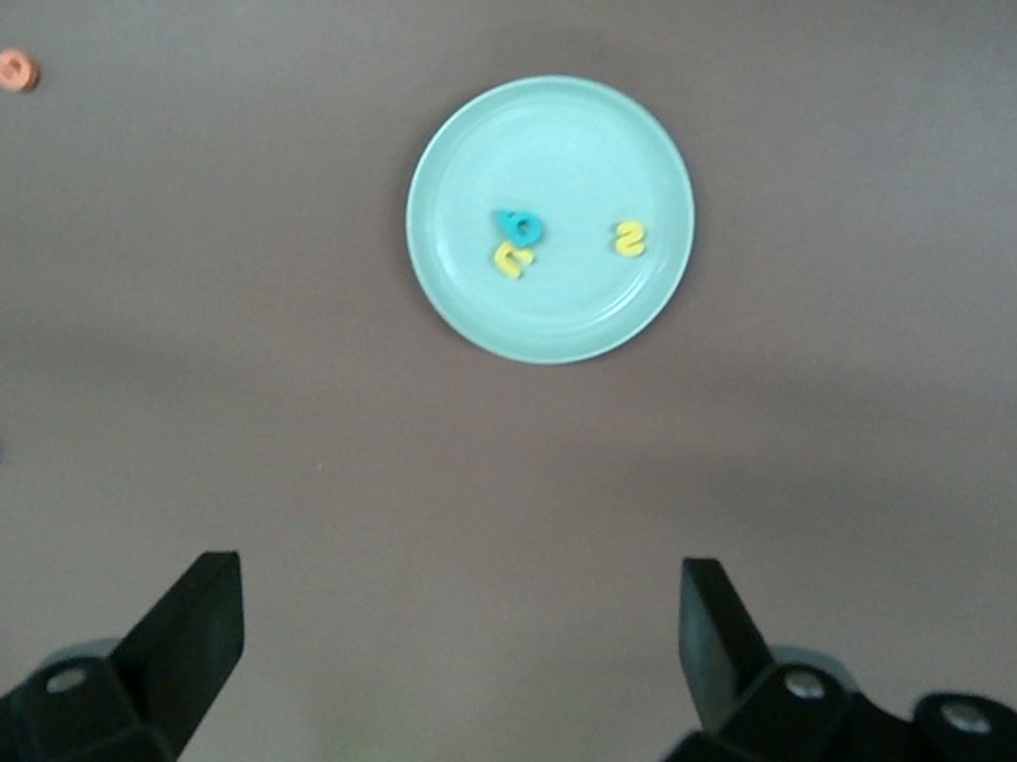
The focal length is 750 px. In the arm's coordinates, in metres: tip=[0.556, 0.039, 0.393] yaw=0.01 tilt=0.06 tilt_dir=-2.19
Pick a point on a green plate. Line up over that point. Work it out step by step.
Green plate: pixel (552, 308)
Going straight down, the gripper lands at: (516, 294)
Error right in the picture: about 0.026 m
Error up in the picture: about -0.011 m
Picture right, in the arm's axes = (cos(yaw), sin(yaw)) = (cos(0.01), sin(0.01)) = (1.000, 0.010)
Picture up, in the arm's axes = (-sin(yaw), cos(yaw)) = (-0.010, 1.000)
Move = error right * picture right + error up * picture up = 0.026 * (1.000, 0.010) + (-0.011) * (-0.010, 1.000) = (0.026, -0.011) m
Target = tip + move = (0.556, 0.039) + (0.026, -0.011) = (0.582, 0.028) m
Distance to move = sqrt(0.026^2 + (-0.011)^2) = 0.028 m
Lined up before moving (within 0.02 m)? 0.028 >= 0.02, so no
